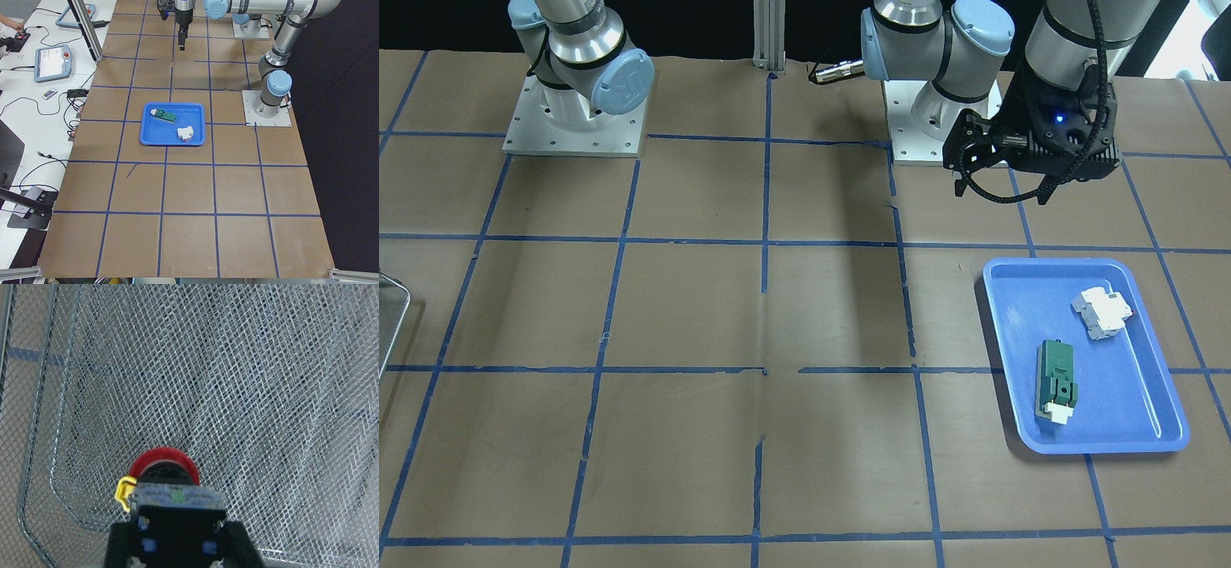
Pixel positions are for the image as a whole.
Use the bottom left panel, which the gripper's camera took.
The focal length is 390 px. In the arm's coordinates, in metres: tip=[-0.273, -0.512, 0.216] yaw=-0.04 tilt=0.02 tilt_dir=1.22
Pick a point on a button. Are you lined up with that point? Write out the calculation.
Button: at (165, 466)
Going straight down, the gripper lands at: (176, 544)
Gap right in the picture ≈ -0.002 m
Gap up in the picture ≈ 0.024 m
Picture right, in the arm's axes = (cos(yaw), sin(yaw)) = (cos(-0.04), sin(-0.04)) = (0.999, -0.040)
Picture up, in the arm's axes = (-sin(yaw), cos(yaw)) = (0.040, 0.999)
Move = gap right × picture right + gap up × picture up = -0.002 × (0.999, -0.040) + 0.024 × (0.040, 0.999) = (-0.001, 0.024) m
Target = tip + move = (-0.273, -0.512) + (-0.001, 0.024) = (-0.274, -0.488) m
Length of the move = √((-0.001)² + 0.024²) = 0.024 m
Lined up (within 0.02 m)? 0.024 ≥ 0.02, so no
